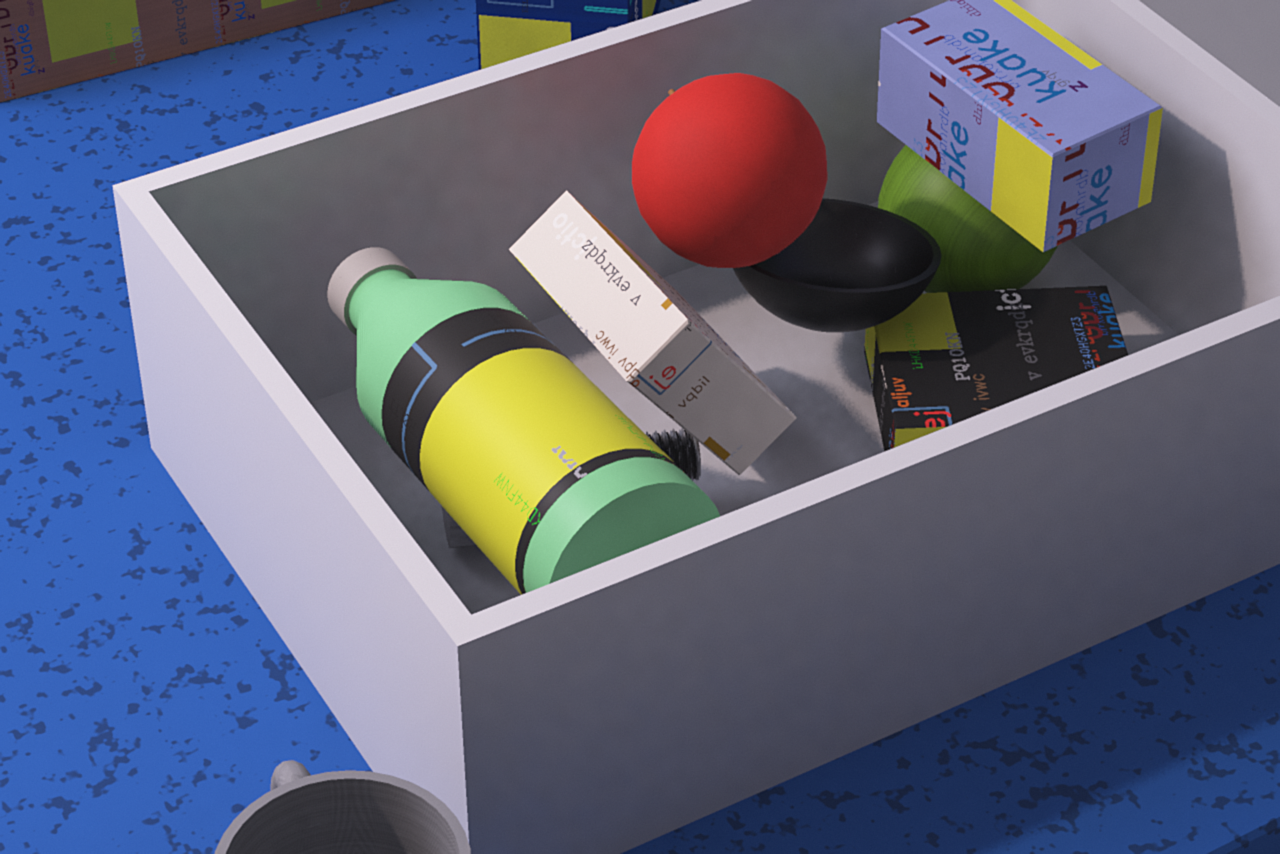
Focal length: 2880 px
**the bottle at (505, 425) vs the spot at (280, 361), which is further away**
The spot at (280, 361), I'd say.

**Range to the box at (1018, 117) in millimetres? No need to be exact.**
The depth is 1030 mm.

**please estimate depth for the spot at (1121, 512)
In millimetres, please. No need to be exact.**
Maybe 957 mm.

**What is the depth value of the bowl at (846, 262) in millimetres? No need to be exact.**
Depth: 1101 mm.

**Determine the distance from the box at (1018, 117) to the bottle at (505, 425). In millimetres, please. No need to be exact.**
It comes to 243 mm.

